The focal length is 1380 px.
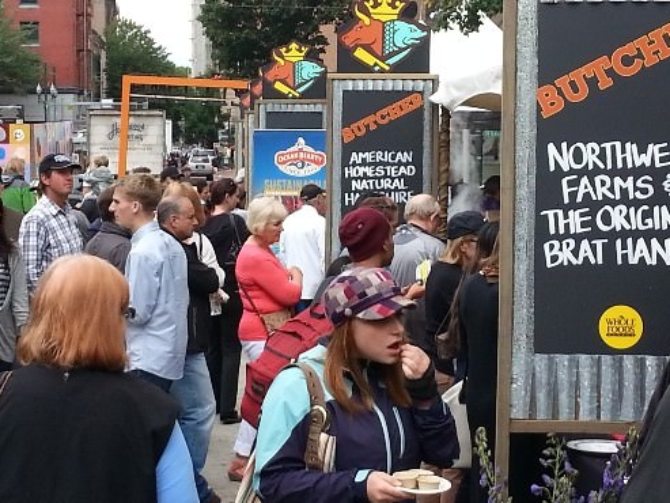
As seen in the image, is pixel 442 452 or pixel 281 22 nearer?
pixel 442 452

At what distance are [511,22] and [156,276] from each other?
2960mm

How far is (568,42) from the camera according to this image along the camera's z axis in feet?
16.2

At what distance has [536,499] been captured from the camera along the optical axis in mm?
6384

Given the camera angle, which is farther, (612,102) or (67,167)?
(67,167)

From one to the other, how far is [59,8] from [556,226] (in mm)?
75692

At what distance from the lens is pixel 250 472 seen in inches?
159

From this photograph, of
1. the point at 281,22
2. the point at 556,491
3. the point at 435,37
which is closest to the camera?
the point at 556,491

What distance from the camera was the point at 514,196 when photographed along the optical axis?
4.92 metres

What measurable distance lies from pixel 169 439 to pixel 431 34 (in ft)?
32.6

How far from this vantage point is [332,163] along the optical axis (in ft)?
39.0

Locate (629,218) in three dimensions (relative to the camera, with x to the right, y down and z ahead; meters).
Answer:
(1.04, -0.12, 4.91)

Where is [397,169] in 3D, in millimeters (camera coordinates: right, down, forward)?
(538, -708, 11874)

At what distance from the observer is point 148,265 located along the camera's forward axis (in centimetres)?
722

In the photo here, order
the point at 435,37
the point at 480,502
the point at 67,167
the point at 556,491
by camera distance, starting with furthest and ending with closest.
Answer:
1. the point at 435,37
2. the point at 67,167
3. the point at 480,502
4. the point at 556,491

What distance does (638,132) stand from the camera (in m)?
4.91

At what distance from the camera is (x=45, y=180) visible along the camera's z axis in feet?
28.1

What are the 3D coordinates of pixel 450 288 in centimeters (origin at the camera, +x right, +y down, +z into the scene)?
(60, 19, 714)

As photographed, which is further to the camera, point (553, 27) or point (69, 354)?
point (553, 27)

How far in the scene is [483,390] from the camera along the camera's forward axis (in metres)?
6.27

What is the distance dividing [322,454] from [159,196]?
413 cm

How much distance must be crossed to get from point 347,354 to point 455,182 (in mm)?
10998

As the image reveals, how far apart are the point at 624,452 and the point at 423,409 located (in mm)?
748
